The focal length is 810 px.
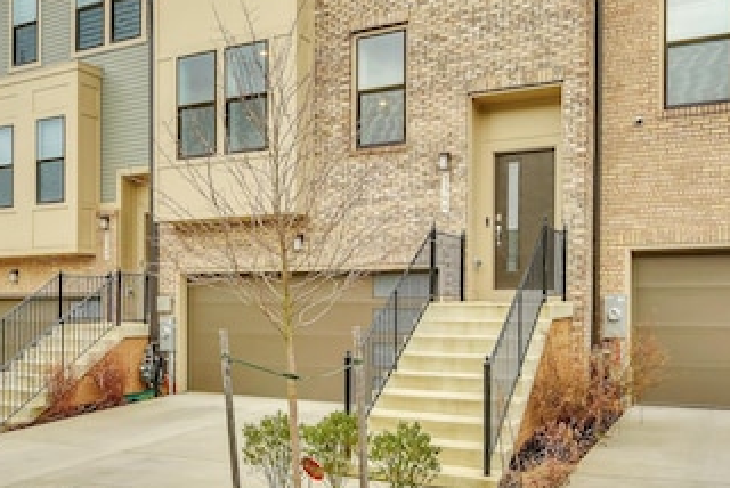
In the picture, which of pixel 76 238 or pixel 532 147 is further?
pixel 76 238

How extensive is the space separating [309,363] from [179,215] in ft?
10.3

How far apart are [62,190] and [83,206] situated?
0.55m

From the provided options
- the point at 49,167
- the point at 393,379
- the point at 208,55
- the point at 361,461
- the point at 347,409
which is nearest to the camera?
the point at 361,461

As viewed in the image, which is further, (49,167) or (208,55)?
(49,167)

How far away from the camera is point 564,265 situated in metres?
10.5

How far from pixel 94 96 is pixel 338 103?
5487 mm

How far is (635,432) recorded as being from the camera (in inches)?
366

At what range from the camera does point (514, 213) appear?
37.5 feet

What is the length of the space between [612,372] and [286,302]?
18.7 feet

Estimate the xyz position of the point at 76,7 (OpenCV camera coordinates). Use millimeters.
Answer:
(-5675, -4639, 15267)

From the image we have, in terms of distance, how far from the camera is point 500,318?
958 centimetres

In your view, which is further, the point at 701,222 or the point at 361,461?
the point at 701,222

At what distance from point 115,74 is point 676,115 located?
9806 mm

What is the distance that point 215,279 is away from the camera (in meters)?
12.9

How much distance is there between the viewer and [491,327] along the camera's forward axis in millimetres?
9432

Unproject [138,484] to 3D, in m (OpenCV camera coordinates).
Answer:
(-2.11, 2.21, 7.51)

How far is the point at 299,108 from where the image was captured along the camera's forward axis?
11564 millimetres

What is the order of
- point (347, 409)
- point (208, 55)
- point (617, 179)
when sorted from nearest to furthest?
point (347, 409) < point (617, 179) < point (208, 55)

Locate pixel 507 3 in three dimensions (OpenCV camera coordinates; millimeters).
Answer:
(1933, -3290, 10948)

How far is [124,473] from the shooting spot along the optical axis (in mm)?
7980

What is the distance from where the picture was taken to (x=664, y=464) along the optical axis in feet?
25.9

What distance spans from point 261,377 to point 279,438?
6523 millimetres
